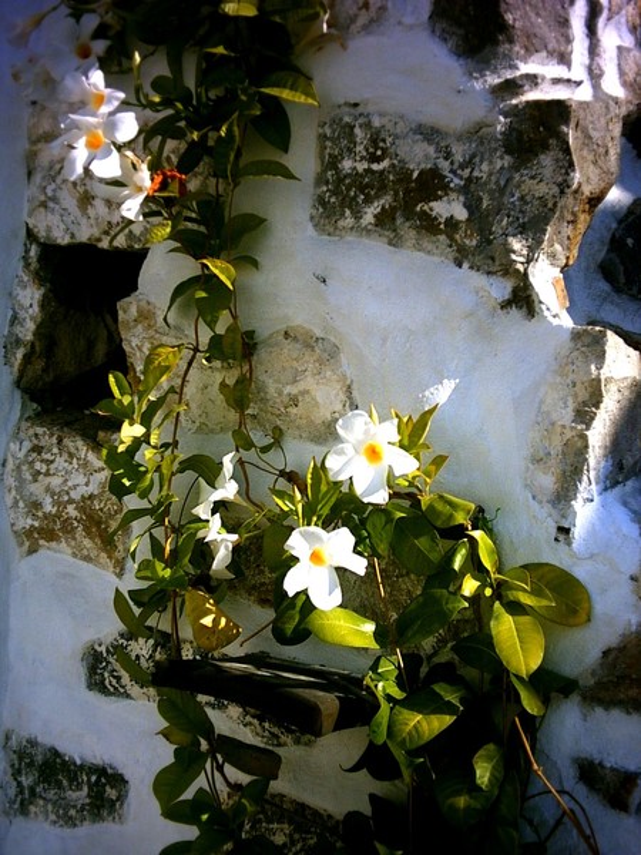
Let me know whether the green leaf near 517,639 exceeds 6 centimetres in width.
No.

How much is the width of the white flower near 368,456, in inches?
3.0

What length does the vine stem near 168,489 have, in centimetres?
31.7

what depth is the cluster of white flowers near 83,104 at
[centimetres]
137.4

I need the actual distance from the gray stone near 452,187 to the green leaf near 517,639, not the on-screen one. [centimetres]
39.7

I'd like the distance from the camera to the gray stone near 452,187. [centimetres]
130.8

